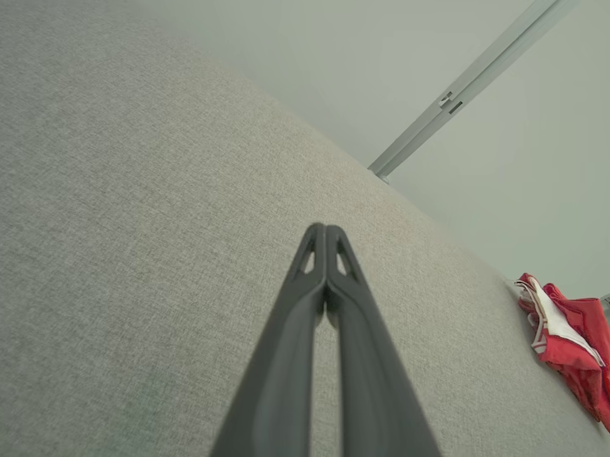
Please report the distance between the lens and the point at [100, 421].
Answer:
About 134 millimetres.
Please report the distance between the lens and the point at [216, 140].
Answer:
About 270 millimetres.
Please report the distance between the lens and the point at [450, 46].
Answer:
About 583 millimetres.
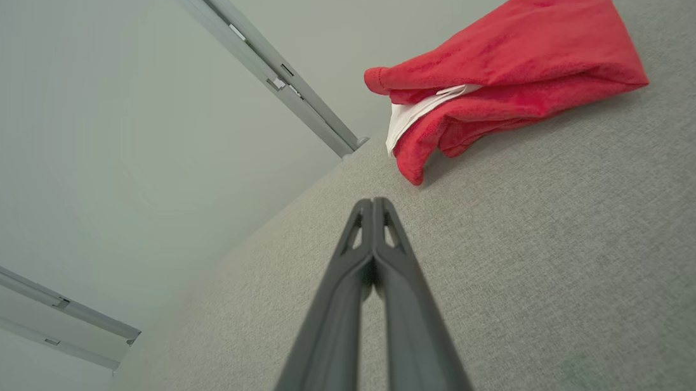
Please report the distance between the lens and the point at [91, 189].
Answer:
About 787 millimetres.
Please report the distance between the lens and the point at [516, 378].
Answer:
About 158 millimetres.
Please report the distance between the lens and the point at [292, 59].
Answer:
About 678 millimetres.
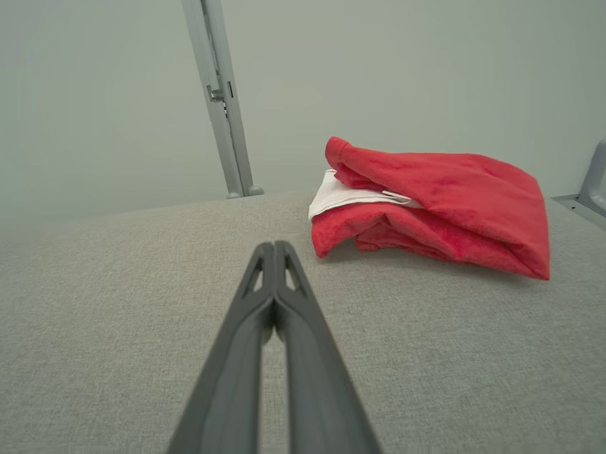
Please report the distance between the lens and the point at [18, 364].
Answer:
About 219 millimetres.
Please report the distance between the lens and the point at [211, 319].
Answer:
About 249 millimetres.
Please report the distance between the lens and the point at [105, 19].
Answer:
About 556 millimetres.
